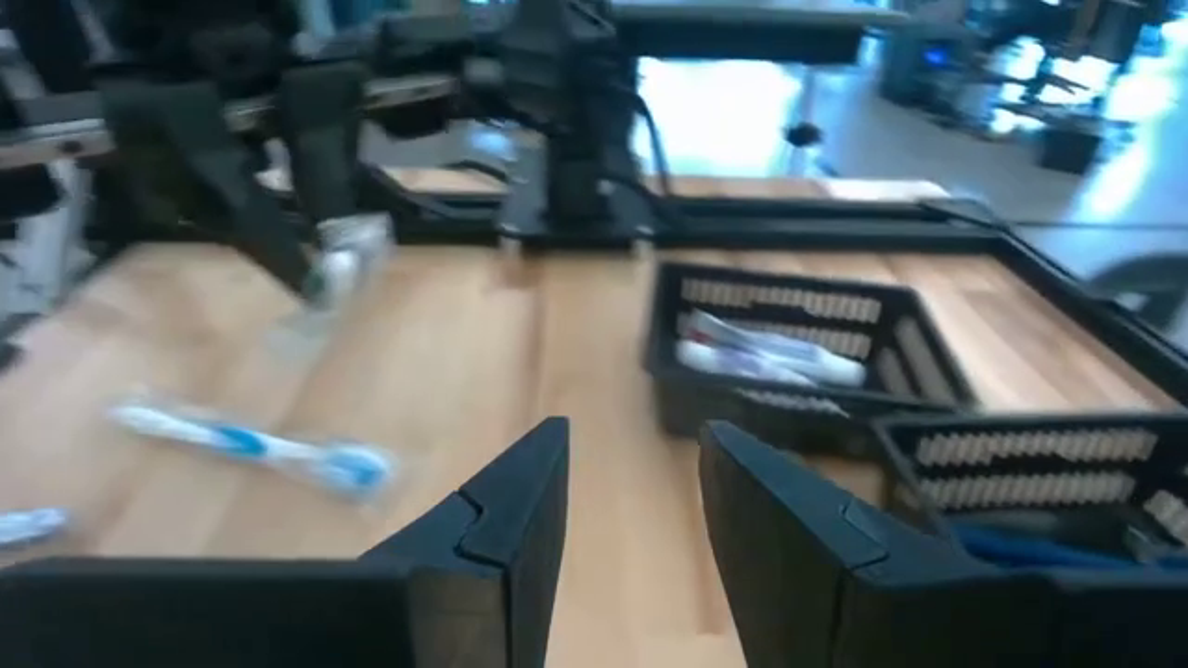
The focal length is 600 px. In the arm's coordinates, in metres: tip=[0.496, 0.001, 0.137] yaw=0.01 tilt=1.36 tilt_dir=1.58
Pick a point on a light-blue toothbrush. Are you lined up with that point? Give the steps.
Light-blue toothbrush: at (344, 466)
Going straight down, the gripper lands: below the image
Error right in the image ~ -0.124 m
Error up in the image ~ 0.125 m
Image right, in the arm's axes = (cos(yaw), sin(yaw)) = (cos(0.01), sin(0.01)) = (1.000, 0.010)
Image up, in the arm's axes = (-sin(yaw), cos(yaw)) = (-0.010, 1.000)
Move = error right * image right + error up * image up = -0.124 * (1.000, 0.010) + 0.125 * (-0.010, 1.000) = (-0.125, 0.124) m
Goal = tip + move = (0.496, 0.001) + (-0.125, 0.124) = (0.371, 0.125) m
Distance to move = sqrt((-0.125)**2 + 0.124**2) = 0.176 m
Lined up (within 0.02 m)? 0.176 >= 0.02, so no
